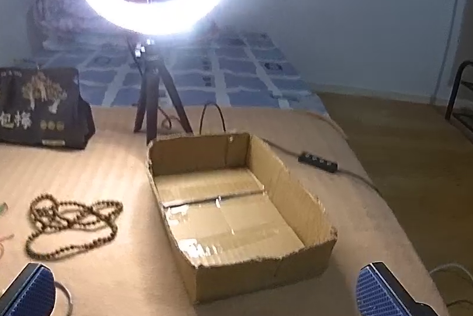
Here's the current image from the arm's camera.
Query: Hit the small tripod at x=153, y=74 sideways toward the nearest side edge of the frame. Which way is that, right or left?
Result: Left
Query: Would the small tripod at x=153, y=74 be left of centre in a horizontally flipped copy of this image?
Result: No
